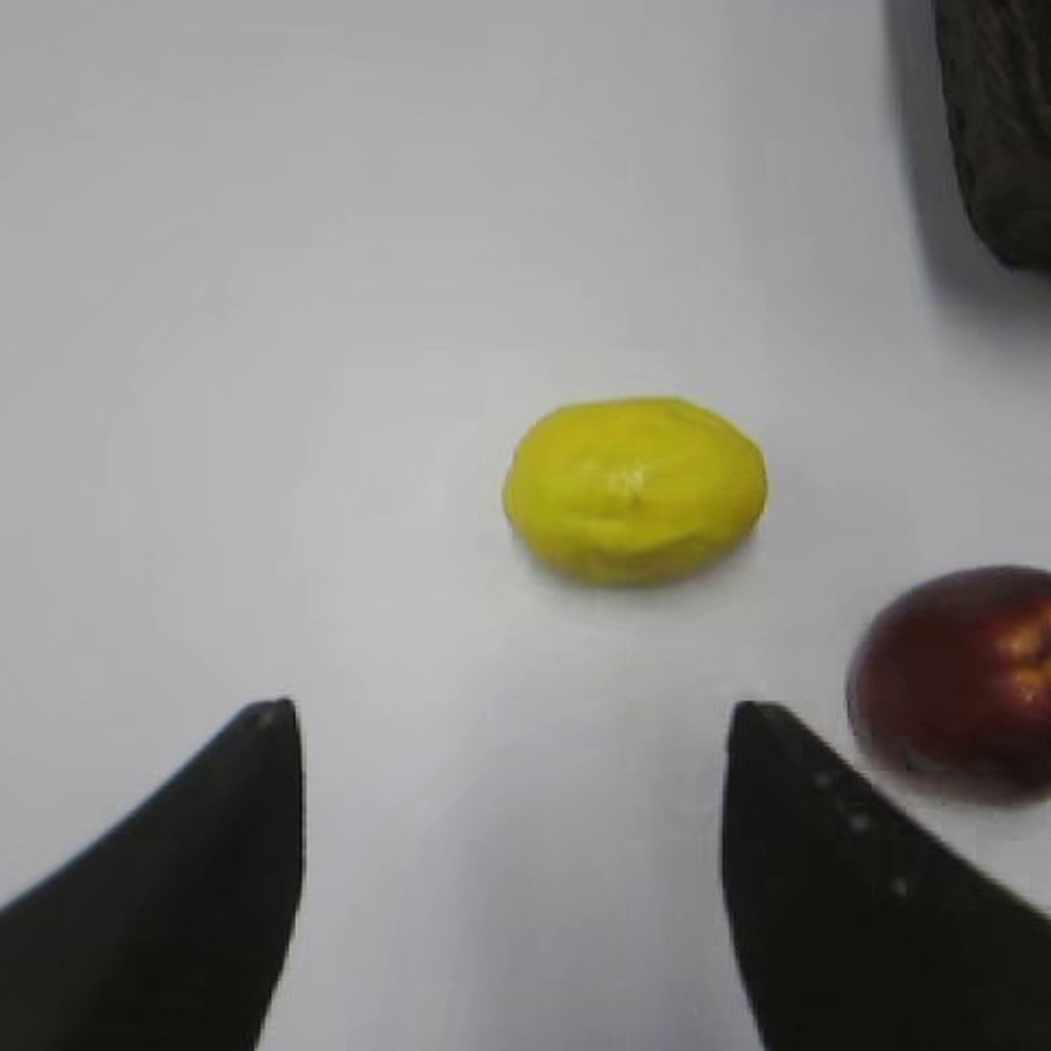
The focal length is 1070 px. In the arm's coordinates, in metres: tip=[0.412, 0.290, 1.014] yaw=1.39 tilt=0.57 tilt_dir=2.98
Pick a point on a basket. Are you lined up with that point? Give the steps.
Basket: pixel (1034, 66)
Spot straight below the gripper: (505, 742)
Offset right in the image: about 0.151 m
Offset up in the image: about 0.195 m
Image right, in the arm's axes = (cos(yaw), sin(yaw)) = (cos(1.39), sin(1.39)) = (0.180, 0.984)
Image up, in the arm's axes = (-sin(yaw), cos(yaw)) = (-0.984, 0.180)
Move = offset right * image right + offset up * image up = 0.151 * (0.180, 0.984) + 0.195 * (-0.984, 0.180) = (-0.165, 0.184) m
Target = tip + move = (0.412, 0.290) + (-0.165, 0.184) = (0.247, 0.474) m
Length of the move = sqrt((-0.165)^2 + 0.184^2) = 0.247 m
Lined up (within 0.02 m)? 0.247 >= 0.02, so no
